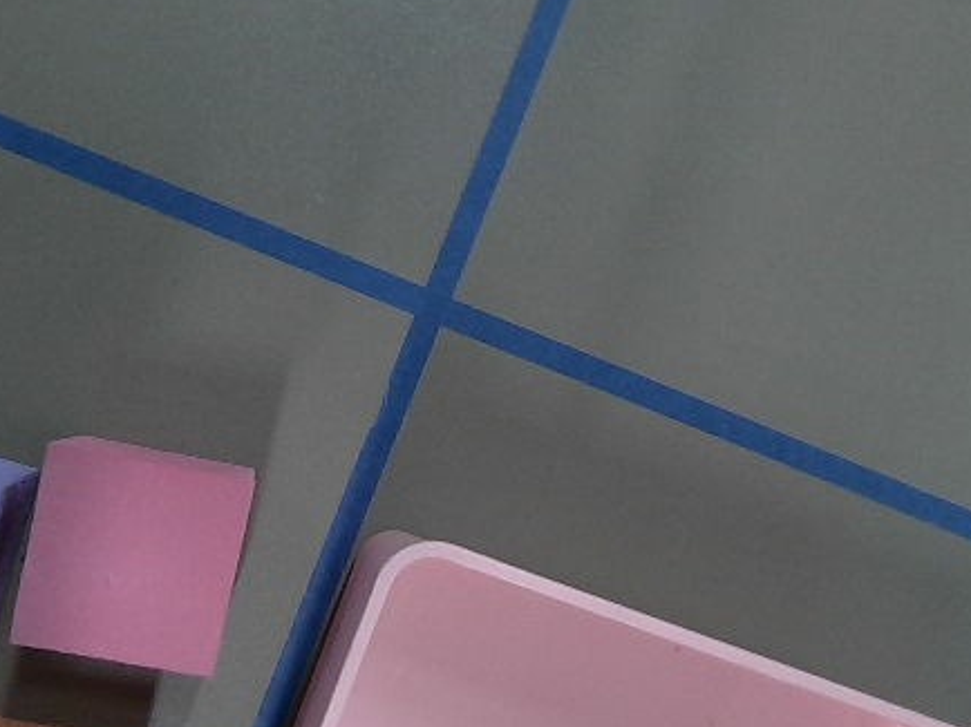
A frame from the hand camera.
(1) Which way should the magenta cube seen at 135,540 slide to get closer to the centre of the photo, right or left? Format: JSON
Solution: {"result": "right"}
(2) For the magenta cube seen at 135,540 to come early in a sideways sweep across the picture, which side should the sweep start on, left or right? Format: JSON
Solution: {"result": "left"}
